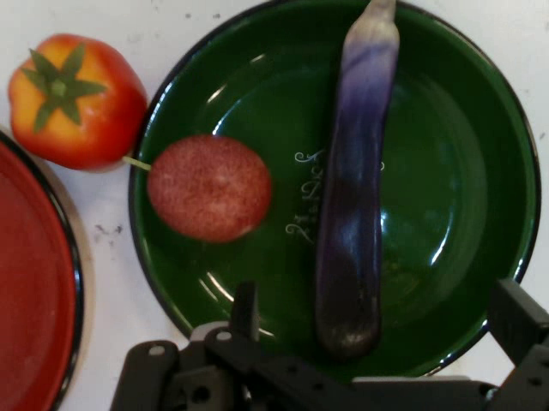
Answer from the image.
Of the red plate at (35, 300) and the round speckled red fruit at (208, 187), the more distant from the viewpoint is the red plate.
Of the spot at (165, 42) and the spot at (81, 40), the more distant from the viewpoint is the spot at (165, 42).
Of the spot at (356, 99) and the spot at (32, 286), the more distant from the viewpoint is the spot at (32, 286).
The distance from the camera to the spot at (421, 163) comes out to 31.5 cm.
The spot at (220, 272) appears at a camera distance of 32.0 cm.
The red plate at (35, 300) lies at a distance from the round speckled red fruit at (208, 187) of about 14.7 cm.
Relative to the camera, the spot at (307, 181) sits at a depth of 31.8 cm.
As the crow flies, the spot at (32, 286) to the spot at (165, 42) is 17.4 cm.
